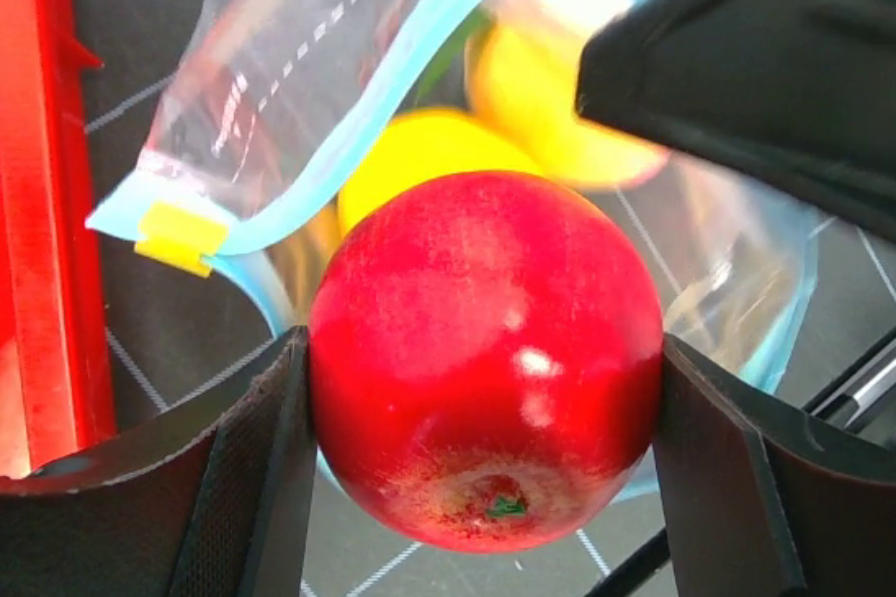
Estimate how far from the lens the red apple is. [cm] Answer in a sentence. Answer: From the lens, the red apple is about 10.8 cm away.
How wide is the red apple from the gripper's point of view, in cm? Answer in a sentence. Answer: A gripper closing on the red apple needs an opening of about 6.7 cm.
